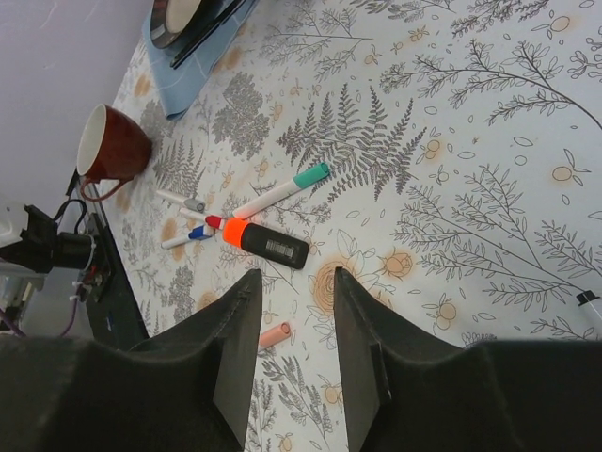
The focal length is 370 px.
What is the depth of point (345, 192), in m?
0.294
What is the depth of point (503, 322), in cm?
19.9
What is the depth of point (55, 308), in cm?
78.7
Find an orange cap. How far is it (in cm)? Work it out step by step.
Location: (235, 226)
Endpoints: (230, 242), (238, 219)
Apparent span = √((238 − 230)² + (242 − 219)²) = 24 px
Real span ≈ 2.4 cm
Depth = focal length × real span / apparent span = 370 × 2.4 / 24 = 37.0 cm
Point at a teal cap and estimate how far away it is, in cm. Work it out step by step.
Location: (308, 178)
Endpoints: (296, 184), (328, 167)
Apparent span = √((328 − 296)² + (184 − 167)²) = 36 px
Real span ≈ 3.2 cm
Depth = focal length × real span / apparent span = 370 × 3.2 / 36 = 32.9 cm
